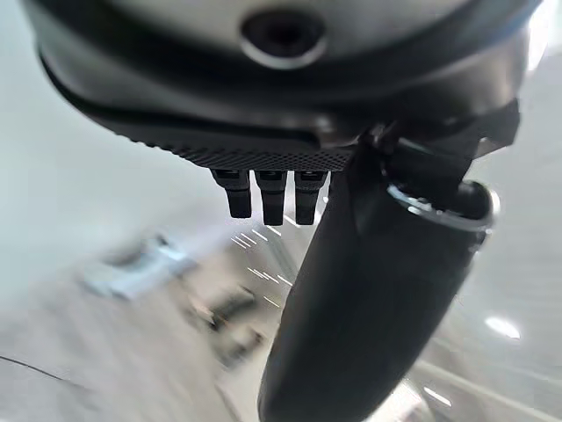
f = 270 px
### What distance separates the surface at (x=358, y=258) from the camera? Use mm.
66

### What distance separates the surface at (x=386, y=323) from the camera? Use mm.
70

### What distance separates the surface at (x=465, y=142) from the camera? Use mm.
59

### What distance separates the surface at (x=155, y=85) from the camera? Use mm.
55

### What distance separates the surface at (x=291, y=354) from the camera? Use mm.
80

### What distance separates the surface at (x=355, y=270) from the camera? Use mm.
67

